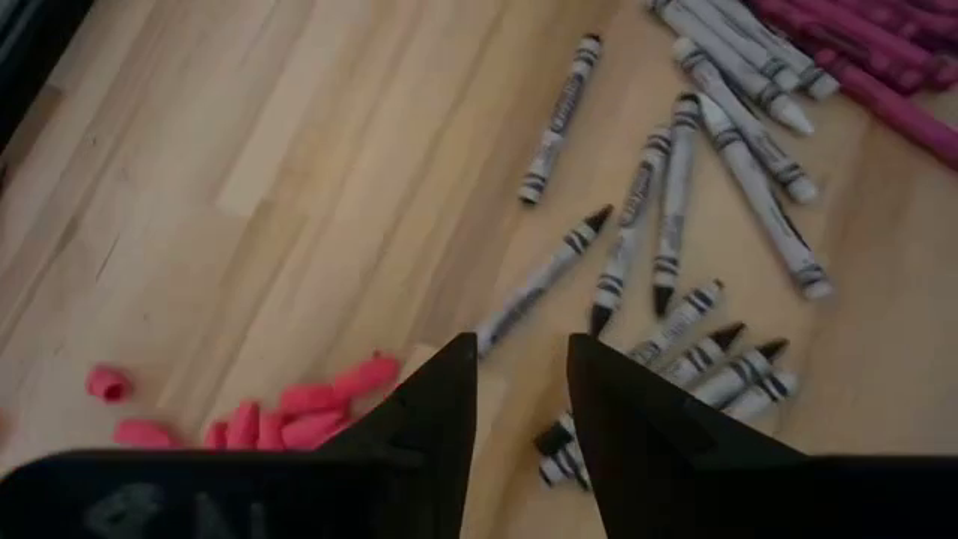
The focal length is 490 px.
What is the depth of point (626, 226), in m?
0.188
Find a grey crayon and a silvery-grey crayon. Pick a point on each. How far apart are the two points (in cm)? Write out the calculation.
Grey crayon: pixel (810, 276), depth ≈ 17.3 cm
Silvery-grey crayon: pixel (590, 45), depth ≈ 21.1 cm
Offset across the image ≈ 12.3 cm
Depth offset = 21.1 − 17.3 = 3.8 cm
Distance = √(offset across the image² + depth offset²) = √(12.3² + 3.8²) = 12.9 cm
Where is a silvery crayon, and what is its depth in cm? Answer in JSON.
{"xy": [677, 187], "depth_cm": 18.8}
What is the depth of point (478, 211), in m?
0.205
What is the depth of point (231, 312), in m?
0.213
